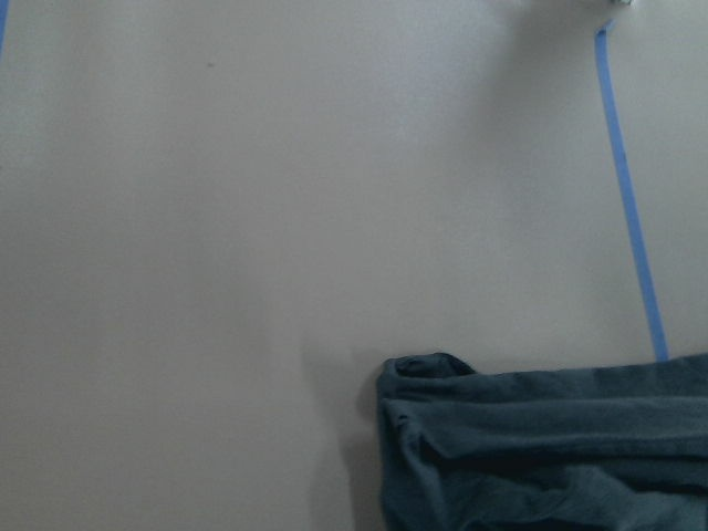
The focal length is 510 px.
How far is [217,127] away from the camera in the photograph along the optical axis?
1.007 feet

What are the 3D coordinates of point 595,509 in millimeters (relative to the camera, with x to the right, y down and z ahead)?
(125, 125, 266)

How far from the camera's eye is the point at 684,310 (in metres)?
0.336

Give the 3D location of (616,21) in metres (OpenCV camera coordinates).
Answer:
(0.201, -0.189, 0.392)

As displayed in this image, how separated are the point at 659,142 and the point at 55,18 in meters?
0.408

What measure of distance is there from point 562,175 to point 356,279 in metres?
0.162

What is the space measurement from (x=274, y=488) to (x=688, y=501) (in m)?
0.232

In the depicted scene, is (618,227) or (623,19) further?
(623,19)

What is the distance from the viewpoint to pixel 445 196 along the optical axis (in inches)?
12.77

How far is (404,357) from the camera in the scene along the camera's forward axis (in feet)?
0.939

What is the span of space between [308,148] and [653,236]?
238mm

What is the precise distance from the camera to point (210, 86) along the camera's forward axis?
12.35 inches

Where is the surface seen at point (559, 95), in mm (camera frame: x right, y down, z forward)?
(145, -122, 364)

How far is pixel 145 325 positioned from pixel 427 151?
0.651ft

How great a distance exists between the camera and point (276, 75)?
32.4cm

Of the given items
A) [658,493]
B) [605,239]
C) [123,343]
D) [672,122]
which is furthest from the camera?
[672,122]

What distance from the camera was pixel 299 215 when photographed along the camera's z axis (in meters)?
0.302

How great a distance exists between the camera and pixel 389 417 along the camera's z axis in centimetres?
27.4

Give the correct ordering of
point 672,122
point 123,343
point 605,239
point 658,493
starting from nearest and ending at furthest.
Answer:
1. point 123,343
2. point 658,493
3. point 605,239
4. point 672,122

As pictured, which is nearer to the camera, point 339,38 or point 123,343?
point 123,343

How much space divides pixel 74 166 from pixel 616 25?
1.289 ft

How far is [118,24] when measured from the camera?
312mm
